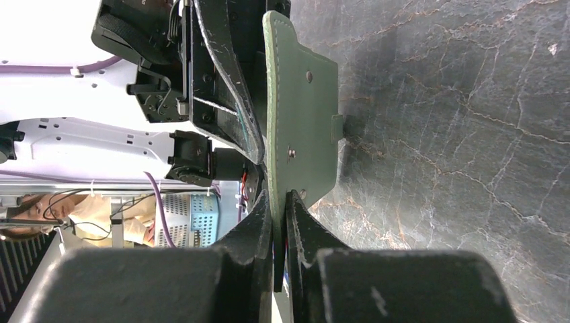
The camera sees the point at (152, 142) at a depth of 45.8 centimetres.
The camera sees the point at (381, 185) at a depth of 20.5 centimetres.
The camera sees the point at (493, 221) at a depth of 13.1 centimetres.
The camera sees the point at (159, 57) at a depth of 27.6 centimetres.
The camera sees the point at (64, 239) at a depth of 70.9 centimetres.
